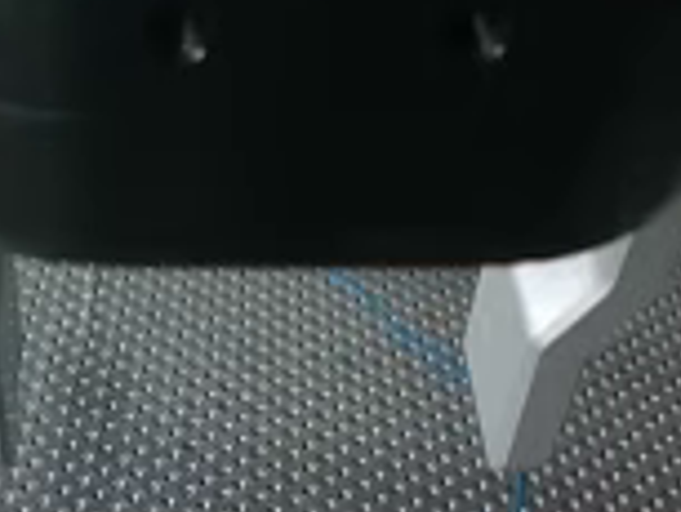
> Find the real distance, not the image one, between the surface at <242, 385> and the surface at <55, 376>.
A. 8.0 cm B. 11.7 cm C. 17.1 cm D. 25.0 cm
B
> Depth of the surface at <55, 376> from the viewer?
A. 82.1 cm B. 27.3 cm C. 47.4 cm
A
> Does the camera see the surface at <117, 447> at a greater distance than the surface at <420, 340>?
A. Yes B. No
B
